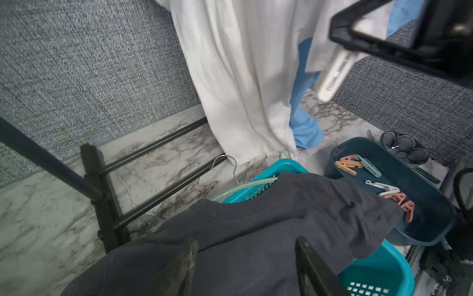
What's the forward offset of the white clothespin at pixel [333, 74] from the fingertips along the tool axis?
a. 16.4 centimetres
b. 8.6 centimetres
b
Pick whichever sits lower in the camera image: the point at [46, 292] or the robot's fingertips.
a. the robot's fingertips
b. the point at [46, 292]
b
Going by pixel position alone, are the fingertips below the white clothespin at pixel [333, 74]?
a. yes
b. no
a
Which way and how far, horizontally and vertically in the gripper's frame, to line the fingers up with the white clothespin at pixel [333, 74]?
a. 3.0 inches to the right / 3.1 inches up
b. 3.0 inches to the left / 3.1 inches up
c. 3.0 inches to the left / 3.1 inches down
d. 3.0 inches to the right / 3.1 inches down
a
